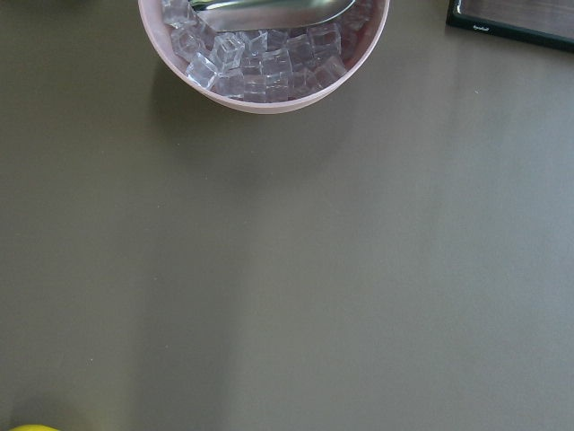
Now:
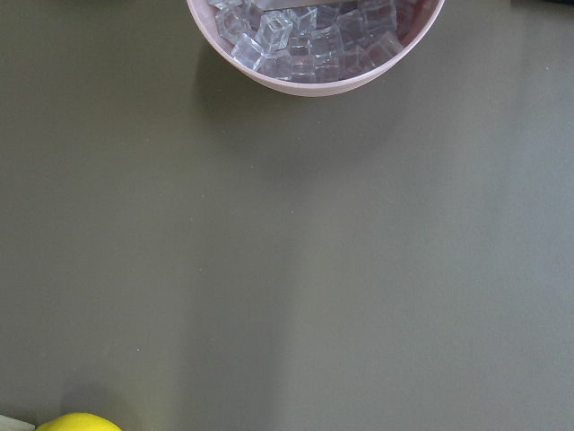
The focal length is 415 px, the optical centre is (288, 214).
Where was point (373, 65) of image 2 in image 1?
[320, 86]
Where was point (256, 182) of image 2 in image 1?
[210, 194]
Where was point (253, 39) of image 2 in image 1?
[207, 58]
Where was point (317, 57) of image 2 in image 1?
[268, 77]
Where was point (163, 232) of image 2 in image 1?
[118, 242]
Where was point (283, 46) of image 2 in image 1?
[236, 65]
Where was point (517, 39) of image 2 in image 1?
[450, 65]
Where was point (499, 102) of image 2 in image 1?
[435, 122]
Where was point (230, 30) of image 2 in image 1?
[184, 48]
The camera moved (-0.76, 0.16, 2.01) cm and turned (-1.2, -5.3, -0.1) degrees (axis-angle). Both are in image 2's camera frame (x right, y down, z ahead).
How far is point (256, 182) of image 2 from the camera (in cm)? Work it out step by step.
In image 1: (210, 194)
Lens distortion: small
With the camera's turn undone = (210, 194) rotated by (1.2, 5.3, 0.1) degrees = (249, 185)
Parallax in x = 249 − 256 = -7 px, too small to triangulate
Depth by eye ≈ 39.4 cm
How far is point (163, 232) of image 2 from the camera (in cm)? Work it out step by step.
In image 1: (118, 242)
Lens distortion: small
With the camera's turn undone = (118, 242) rotated by (1.2, 5.3, 0.1) degrees = (161, 232)
Parallax in x = 161 − 163 = -2 px, too small to triangulate
Depth by eye ≈ 39.7 cm
